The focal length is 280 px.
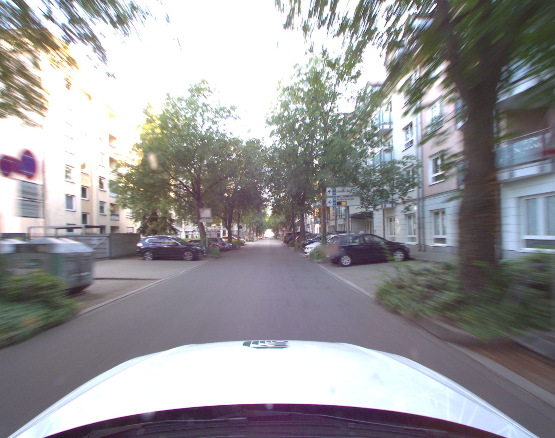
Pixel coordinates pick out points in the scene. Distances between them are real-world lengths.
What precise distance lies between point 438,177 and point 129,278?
10.7 m

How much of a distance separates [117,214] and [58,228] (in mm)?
15251

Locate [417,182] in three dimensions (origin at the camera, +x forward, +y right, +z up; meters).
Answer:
(14.48, 6.91, 1.74)

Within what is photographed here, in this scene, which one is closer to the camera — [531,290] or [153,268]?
[531,290]

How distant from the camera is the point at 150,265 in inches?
598

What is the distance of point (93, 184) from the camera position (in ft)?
97.4

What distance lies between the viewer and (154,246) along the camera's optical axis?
1808cm

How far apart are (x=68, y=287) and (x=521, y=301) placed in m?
7.95

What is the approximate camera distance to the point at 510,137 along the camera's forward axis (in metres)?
4.71

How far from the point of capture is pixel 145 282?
9.92 metres

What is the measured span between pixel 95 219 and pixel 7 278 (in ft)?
95.1

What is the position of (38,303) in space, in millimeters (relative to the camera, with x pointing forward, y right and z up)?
(4923, -4551, -1590)

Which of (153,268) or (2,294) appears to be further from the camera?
(153,268)

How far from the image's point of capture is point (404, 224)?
19.5 m

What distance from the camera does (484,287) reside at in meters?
4.19

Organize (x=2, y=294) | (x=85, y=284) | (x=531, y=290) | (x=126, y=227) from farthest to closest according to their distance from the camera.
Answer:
(x=126, y=227)
(x=85, y=284)
(x=2, y=294)
(x=531, y=290)

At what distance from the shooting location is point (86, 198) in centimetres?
2893

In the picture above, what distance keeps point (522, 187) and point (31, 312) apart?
581 inches

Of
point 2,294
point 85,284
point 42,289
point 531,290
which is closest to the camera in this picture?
point 531,290

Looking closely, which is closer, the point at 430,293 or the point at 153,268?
the point at 430,293

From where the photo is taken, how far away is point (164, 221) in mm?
32172

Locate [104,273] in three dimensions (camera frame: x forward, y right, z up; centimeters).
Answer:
(1162, -763, -239)

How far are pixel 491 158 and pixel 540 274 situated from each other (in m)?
2.14
